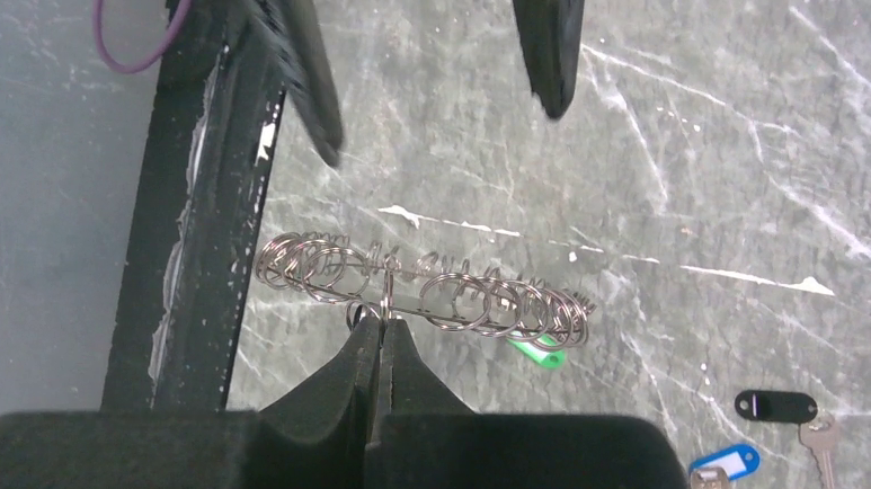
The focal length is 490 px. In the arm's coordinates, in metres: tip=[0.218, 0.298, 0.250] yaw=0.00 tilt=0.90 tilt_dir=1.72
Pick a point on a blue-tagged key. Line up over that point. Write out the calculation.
Blue-tagged key: at (736, 459)
Where the gripper would land: (451, 297)
Offset right in the picture ≈ 0.204 m
Offset up in the picture ≈ -0.114 m
Picture right, in the arm's axes = (cos(yaw), sin(yaw)) = (cos(0.00), sin(0.00)) = (1.000, 0.000)
Picture up, in the arm's axes = (-sin(yaw), cos(yaw)) = (0.000, 1.000)
Move = offset right × picture right + offset up × picture up = 0.204 × (1.000, 0.000) + (-0.114) × (0.000, 1.000) = (0.204, -0.114) m
Target = tip + move = (0.218, 0.298) + (0.204, -0.114) = (0.422, 0.184) m
Distance to move = √(0.204² + (-0.114)²) = 0.234 m
Already lined up (within 0.02 m)? 0.234 ≥ 0.02, so no
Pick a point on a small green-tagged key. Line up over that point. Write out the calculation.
Small green-tagged key: at (547, 359)
Where the gripper would land: (451, 297)
Offset right in the picture ≈ 0.072 m
Offset up in the picture ≈ -0.047 m
Picture right, in the arm's axes = (cos(yaw), sin(yaw)) = (cos(0.00), sin(0.00)) = (1.000, 0.000)
Picture up, in the arm's axes = (-sin(yaw), cos(yaw)) = (0.000, 1.000)
Move = offset right × picture right + offset up × picture up = 0.072 × (1.000, 0.000) + (-0.047) × (0.000, 1.000) = (0.072, -0.047) m
Target = tip + move = (0.218, 0.298) + (0.072, -0.047) = (0.290, 0.251) m
Distance to move = √(0.072² + (-0.047)²) = 0.086 m
Already lined up (within 0.02 m)? 0.086 ≥ 0.02, so no
